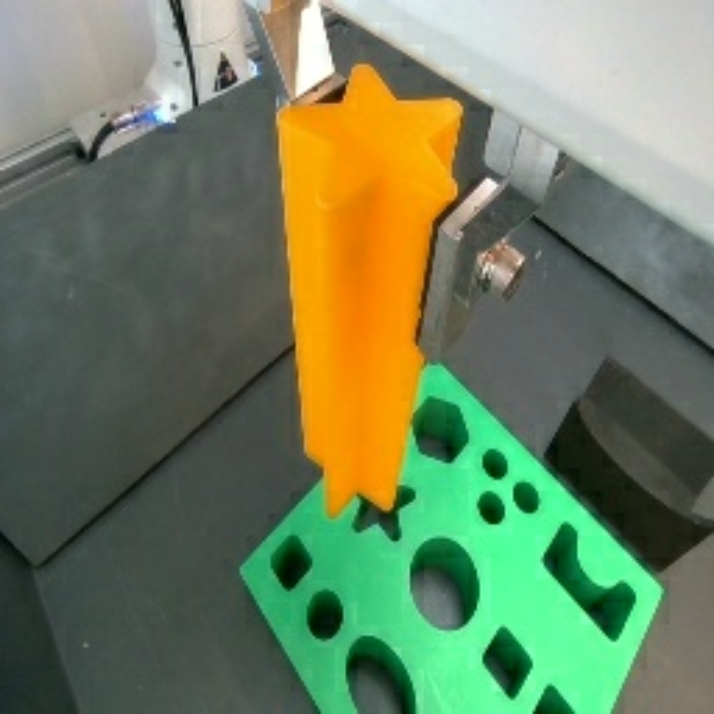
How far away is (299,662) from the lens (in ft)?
0.996

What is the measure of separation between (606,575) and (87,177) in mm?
497

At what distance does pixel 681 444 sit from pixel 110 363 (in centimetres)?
54.4

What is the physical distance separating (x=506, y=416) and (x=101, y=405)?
0.397 metres

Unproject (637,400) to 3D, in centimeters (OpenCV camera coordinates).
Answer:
(29.1, 3.0, 43.6)

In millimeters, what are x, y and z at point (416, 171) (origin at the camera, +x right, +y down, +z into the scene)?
(18, -38, 116)

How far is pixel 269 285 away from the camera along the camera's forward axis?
47.6cm

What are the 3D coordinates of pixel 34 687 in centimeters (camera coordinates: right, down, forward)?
(-21.7, 17.0, 30.0)

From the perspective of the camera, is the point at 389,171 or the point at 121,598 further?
the point at 121,598

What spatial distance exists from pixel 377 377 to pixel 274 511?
0.911 feet

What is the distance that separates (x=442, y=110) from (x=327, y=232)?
0.161 ft

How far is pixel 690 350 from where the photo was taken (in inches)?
19.89

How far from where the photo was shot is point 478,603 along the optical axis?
0.322 metres

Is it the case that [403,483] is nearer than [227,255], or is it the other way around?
[403,483]

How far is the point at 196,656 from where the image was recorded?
1.145ft

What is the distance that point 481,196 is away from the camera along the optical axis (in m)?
0.109

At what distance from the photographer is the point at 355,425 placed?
182 millimetres

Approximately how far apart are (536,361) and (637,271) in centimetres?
19.4

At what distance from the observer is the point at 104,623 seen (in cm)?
36.0

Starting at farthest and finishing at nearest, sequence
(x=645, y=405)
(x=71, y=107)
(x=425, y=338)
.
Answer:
1. (x=71, y=107)
2. (x=645, y=405)
3. (x=425, y=338)

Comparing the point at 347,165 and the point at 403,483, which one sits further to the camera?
the point at 403,483

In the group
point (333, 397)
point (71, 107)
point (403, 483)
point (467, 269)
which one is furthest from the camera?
point (71, 107)

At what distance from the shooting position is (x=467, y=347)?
19.87 inches
